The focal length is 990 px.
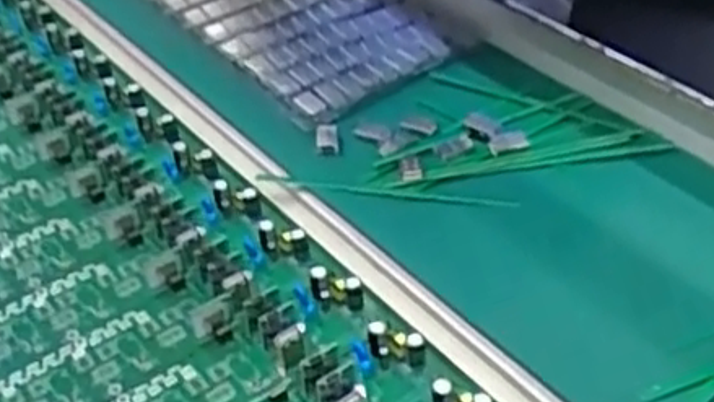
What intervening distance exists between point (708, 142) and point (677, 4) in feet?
0.445

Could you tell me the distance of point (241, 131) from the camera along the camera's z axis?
0.635 meters

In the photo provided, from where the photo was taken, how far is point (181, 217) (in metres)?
0.556

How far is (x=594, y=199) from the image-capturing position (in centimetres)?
56.0

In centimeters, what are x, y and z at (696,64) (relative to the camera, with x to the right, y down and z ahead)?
(22.6, -9.1, 66.7)

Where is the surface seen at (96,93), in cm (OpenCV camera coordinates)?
(-18.0, -7.4, 68.1)

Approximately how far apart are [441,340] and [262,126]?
0.212 m

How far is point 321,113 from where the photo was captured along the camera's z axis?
626mm

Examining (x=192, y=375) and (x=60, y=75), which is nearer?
(x=192, y=375)

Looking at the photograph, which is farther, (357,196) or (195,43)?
(195,43)

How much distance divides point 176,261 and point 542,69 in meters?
0.281

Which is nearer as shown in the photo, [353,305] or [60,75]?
[353,305]

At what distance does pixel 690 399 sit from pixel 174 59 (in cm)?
42.1

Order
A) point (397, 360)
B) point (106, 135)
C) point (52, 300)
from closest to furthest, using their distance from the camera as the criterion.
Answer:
point (397, 360)
point (52, 300)
point (106, 135)

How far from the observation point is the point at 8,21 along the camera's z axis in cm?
77.7

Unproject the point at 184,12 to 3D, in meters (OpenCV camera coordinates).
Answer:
(-0.131, -0.144, 0.748)

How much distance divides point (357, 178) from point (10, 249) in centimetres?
20.4

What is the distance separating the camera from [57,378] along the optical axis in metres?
0.493

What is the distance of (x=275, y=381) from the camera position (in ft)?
1.584

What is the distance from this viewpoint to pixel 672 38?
66.7 centimetres

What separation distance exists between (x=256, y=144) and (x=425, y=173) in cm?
11.4

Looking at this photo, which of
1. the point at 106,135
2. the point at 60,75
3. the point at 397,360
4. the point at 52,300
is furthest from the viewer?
the point at 60,75

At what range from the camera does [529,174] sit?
22.96 inches
